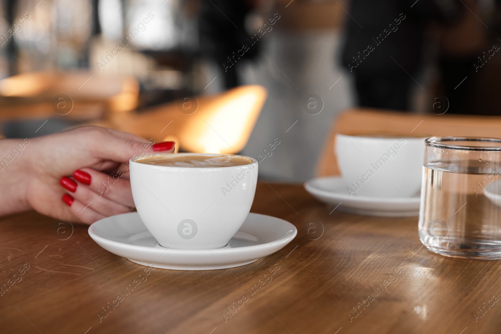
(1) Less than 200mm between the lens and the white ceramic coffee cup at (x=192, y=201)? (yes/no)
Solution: No.
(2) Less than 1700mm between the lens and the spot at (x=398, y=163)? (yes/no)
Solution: Yes.
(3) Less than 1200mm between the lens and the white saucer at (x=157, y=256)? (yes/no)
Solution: Yes.
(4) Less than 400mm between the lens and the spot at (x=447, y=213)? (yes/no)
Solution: No.
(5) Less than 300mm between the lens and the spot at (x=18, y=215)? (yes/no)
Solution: No.
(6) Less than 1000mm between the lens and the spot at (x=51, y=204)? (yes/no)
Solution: Yes.
